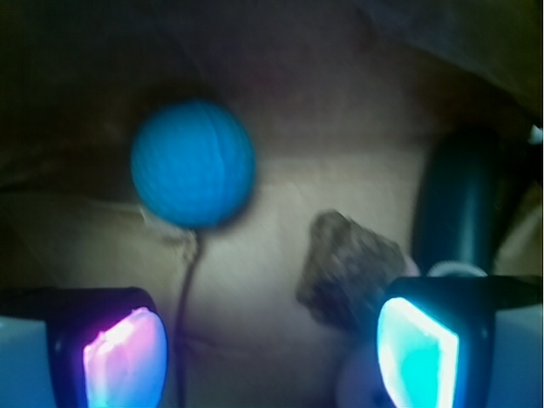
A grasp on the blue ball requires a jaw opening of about 4.1cm.
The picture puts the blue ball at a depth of 8.4cm.
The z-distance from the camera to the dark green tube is 9.4cm.
